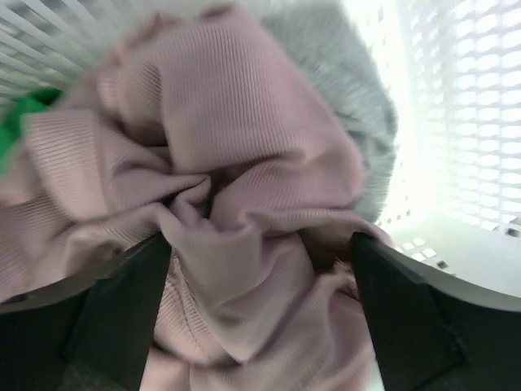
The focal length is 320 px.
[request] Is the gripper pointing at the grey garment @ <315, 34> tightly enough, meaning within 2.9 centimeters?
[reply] no
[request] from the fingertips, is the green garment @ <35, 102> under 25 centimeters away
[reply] yes
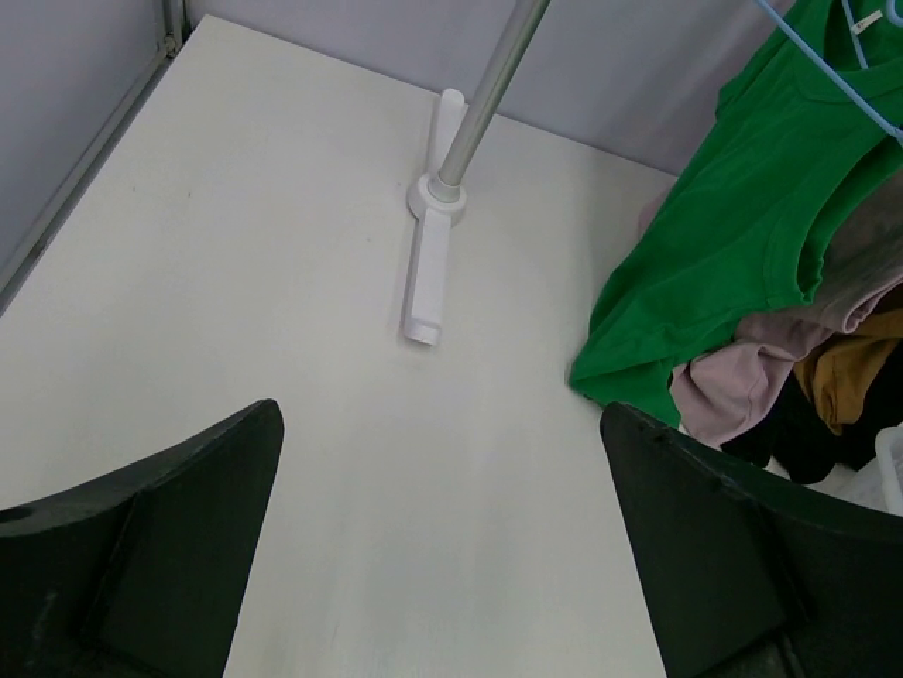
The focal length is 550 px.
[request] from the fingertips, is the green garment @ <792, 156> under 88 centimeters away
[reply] yes
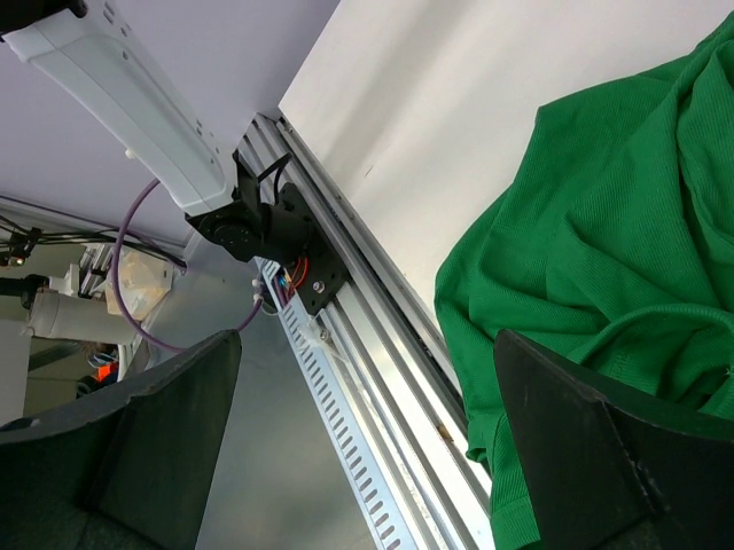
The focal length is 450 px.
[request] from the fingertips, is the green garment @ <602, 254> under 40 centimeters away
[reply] yes
